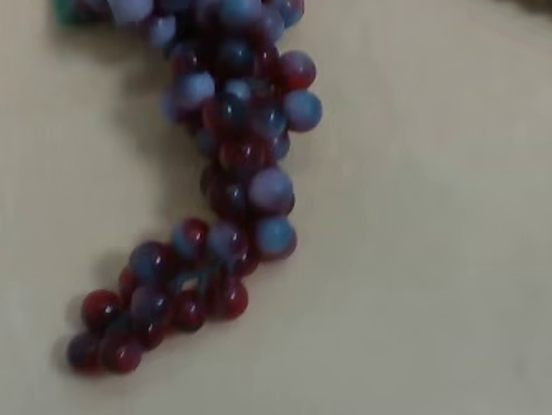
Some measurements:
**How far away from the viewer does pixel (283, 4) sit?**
44.2 cm.

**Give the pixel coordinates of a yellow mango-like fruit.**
There isn't a yellow mango-like fruit in this view.

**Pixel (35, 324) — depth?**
Looks like 43.6 cm.

